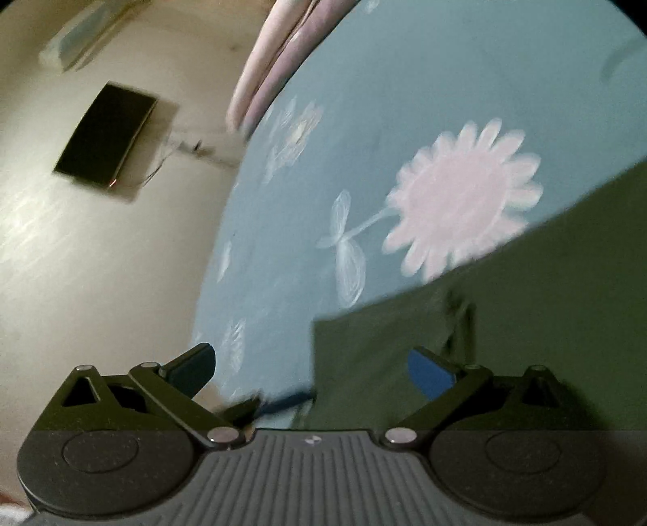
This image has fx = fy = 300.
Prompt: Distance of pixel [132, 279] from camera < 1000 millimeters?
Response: No.

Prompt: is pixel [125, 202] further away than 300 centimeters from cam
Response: No.

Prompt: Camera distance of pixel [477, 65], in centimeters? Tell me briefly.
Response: Measured from the camera, pixel [477, 65] is 20 centimeters away.

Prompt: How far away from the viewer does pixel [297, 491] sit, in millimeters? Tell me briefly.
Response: Relative to the camera, pixel [297, 491] sits at a depth of 40 millimeters.

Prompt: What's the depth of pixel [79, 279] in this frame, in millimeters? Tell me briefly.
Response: The range from the camera to pixel [79, 279] is 1315 millimeters.

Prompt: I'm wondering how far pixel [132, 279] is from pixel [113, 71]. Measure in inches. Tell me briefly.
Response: The distance from pixel [113, 71] to pixel [132, 279] is 62 inches.

